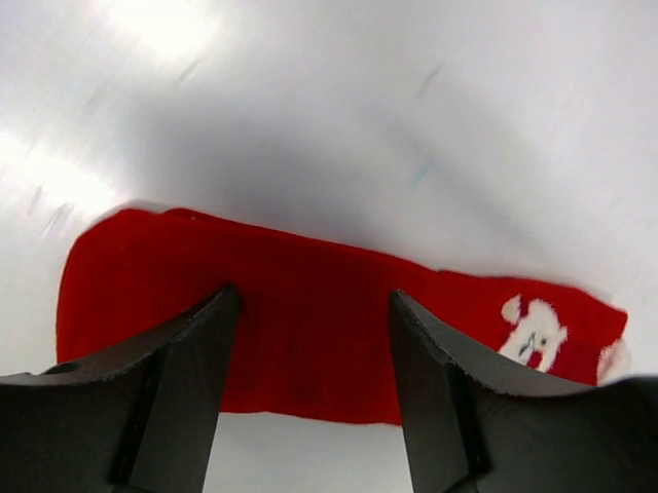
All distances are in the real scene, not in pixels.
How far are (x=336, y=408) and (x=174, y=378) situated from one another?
10.7cm

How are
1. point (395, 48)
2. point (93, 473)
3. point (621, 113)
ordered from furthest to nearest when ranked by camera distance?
point (621, 113) → point (395, 48) → point (93, 473)

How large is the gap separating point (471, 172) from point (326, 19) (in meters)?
0.081

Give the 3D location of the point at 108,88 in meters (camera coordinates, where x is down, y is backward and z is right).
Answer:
(-0.048, -0.119, -0.065)

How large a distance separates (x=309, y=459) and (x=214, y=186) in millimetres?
140

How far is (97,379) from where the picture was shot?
0.210ft

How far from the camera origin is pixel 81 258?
0.134 metres

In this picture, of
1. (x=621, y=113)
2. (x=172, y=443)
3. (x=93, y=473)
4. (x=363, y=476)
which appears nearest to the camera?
(x=93, y=473)

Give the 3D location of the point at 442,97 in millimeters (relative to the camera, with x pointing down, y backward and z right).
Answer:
(-57, -149, 43)

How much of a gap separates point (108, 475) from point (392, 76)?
0.137 metres

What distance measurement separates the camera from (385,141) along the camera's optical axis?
149 mm

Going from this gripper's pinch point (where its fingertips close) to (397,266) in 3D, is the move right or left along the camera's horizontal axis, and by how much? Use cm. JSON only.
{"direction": "right", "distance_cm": 3.5}

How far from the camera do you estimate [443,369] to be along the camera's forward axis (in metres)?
0.079

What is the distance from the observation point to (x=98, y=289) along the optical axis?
0.138 meters

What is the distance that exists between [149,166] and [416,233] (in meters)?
0.103

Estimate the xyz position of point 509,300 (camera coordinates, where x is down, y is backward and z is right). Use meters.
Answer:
(0.024, -0.188, 0.085)

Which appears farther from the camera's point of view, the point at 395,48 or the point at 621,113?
the point at 621,113

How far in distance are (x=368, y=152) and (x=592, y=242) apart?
129 mm

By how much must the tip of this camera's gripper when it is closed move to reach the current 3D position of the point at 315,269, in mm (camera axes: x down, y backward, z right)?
(-10, -8, 1)

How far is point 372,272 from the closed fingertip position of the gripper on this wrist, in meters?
0.030

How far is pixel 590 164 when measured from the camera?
179 millimetres

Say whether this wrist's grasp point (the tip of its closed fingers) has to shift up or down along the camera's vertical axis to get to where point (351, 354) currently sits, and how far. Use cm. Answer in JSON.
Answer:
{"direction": "down", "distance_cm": 2.8}

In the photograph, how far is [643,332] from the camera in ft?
0.761

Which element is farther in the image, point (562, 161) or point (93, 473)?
point (562, 161)

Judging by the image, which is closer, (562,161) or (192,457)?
(192,457)

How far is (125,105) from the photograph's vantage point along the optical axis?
12.2 cm

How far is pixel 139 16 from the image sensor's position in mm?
115
